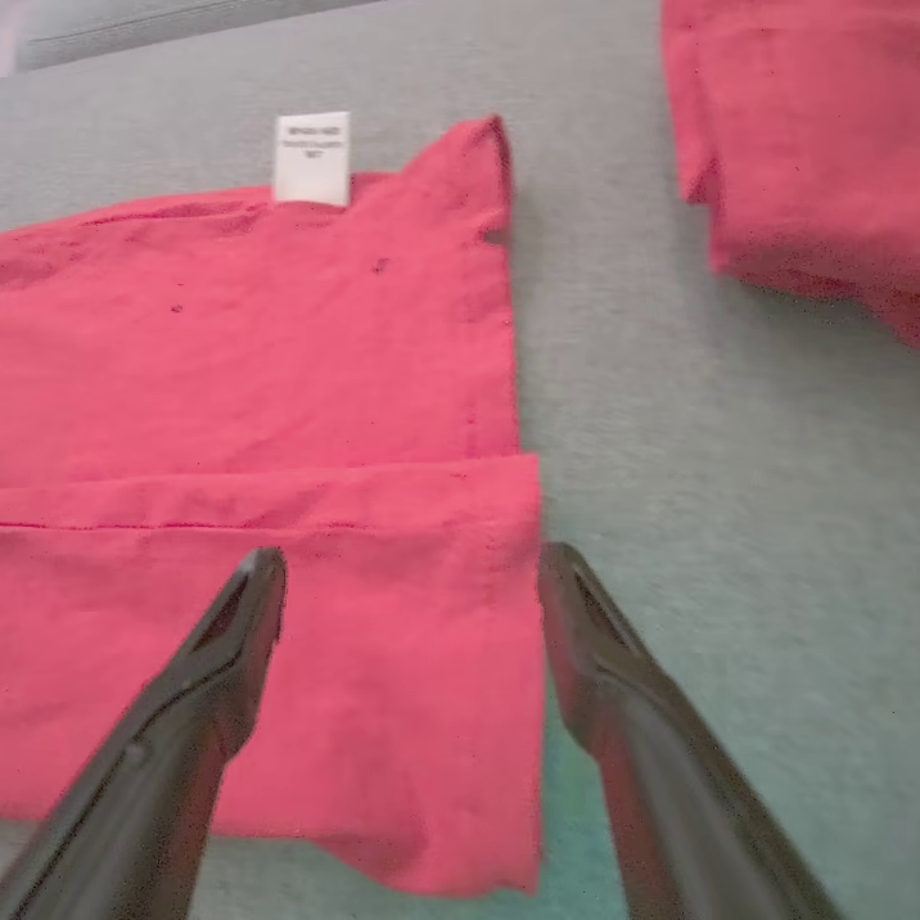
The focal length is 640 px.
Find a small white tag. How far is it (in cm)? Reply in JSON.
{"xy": [311, 157], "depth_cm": 22.9}
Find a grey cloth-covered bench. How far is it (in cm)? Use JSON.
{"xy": [862, 509], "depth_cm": 14.9}
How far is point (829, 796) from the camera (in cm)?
12.6
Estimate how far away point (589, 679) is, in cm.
8.1
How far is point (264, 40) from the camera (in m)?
0.32
